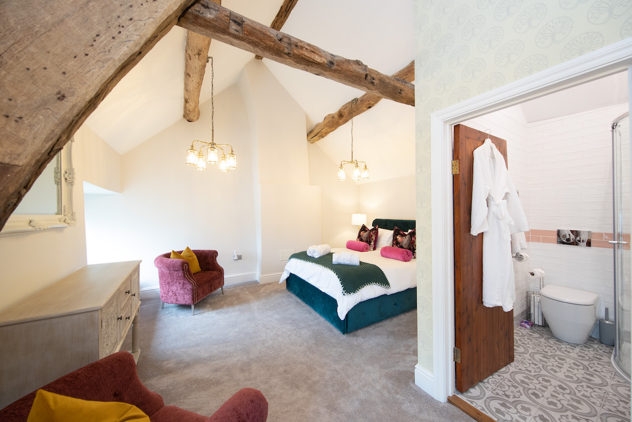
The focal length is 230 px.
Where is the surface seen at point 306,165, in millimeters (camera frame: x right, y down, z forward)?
(-189, -922, 4703)

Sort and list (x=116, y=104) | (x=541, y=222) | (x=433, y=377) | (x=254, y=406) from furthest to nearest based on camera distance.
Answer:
(x=541, y=222)
(x=116, y=104)
(x=433, y=377)
(x=254, y=406)

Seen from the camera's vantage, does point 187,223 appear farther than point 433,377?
Yes

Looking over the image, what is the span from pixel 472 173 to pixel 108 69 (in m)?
2.11

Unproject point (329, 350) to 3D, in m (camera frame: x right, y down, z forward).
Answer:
(0.13, 1.34, 2.21)

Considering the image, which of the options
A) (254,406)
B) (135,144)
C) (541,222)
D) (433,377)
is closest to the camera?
(254,406)

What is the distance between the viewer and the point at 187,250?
11.1ft

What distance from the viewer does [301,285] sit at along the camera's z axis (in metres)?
3.37

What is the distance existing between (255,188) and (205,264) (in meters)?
1.57

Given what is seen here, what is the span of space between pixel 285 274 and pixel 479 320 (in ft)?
8.52

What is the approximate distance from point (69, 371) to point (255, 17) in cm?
366

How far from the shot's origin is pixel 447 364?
1.59m

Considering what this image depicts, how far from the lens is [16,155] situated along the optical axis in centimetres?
66

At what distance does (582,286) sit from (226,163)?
4.17m

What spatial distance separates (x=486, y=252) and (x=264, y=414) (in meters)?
1.74

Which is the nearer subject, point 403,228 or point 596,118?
point 596,118

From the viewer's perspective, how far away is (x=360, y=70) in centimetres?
227

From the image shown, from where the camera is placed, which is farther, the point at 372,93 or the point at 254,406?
the point at 372,93

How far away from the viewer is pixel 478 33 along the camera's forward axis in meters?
1.34

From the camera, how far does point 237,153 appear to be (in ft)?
14.1

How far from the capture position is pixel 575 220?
7.85 ft

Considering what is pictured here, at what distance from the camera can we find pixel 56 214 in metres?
1.67

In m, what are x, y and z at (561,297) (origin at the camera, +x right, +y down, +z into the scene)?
(2.36, 0.83, 2.21)
